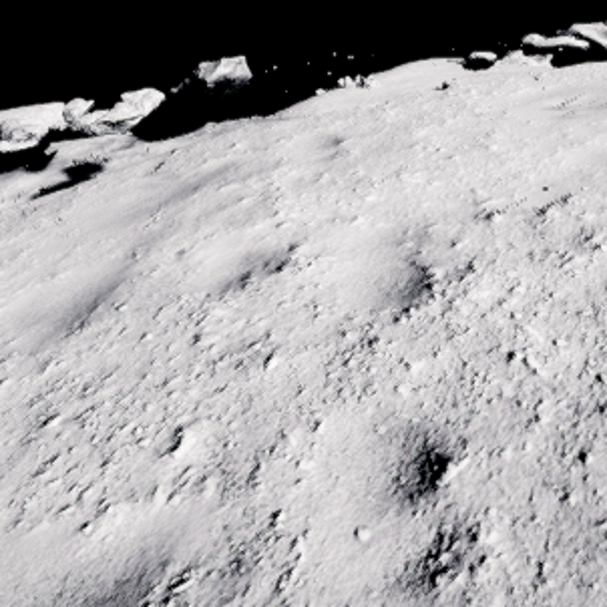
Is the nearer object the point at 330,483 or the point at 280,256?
the point at 330,483

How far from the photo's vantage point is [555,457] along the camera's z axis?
2.21 metres

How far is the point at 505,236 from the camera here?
12.3 ft

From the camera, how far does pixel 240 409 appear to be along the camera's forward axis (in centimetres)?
308

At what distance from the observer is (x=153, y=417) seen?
3.22m

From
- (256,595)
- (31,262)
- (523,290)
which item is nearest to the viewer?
(256,595)

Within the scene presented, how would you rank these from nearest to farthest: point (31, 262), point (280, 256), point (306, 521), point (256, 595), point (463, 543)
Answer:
1. point (463, 543)
2. point (256, 595)
3. point (306, 521)
4. point (280, 256)
5. point (31, 262)

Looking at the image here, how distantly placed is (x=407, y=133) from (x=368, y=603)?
15.2ft

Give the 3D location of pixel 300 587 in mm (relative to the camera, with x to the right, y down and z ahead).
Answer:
(13, 895, 2193)

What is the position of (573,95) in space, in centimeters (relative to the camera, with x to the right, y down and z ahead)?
(265, -204, 578)

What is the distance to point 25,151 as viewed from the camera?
37.1 feet

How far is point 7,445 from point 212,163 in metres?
3.57

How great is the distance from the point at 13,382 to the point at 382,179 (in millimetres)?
2812

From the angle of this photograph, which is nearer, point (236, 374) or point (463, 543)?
point (463, 543)

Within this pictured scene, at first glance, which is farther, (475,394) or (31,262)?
(31,262)

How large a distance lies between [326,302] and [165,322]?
3.16ft

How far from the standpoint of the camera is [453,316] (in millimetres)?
3205

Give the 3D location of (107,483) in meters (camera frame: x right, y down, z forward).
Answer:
(-0.77, 0.72, 2.95)

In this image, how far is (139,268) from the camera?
4.79 m

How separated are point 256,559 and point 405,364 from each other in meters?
1.07

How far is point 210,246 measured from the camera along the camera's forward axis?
4.69 metres

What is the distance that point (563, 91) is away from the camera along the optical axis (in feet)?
19.6

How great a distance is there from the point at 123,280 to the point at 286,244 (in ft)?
3.77
